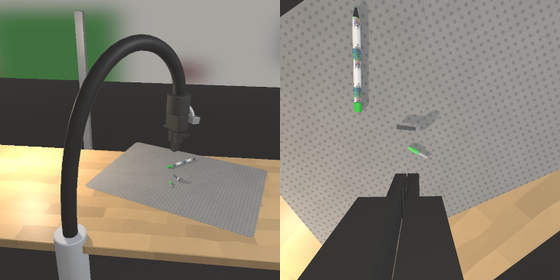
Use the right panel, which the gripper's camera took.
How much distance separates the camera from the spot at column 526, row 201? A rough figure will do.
Around 26 cm.
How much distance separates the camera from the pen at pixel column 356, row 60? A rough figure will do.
Around 19 cm.
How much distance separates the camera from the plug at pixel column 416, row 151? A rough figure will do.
Around 23 cm.
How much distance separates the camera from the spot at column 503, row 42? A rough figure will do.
Around 20 cm.
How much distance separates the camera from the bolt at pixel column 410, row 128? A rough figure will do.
Around 21 cm.
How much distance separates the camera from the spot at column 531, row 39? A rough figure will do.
Around 20 cm.
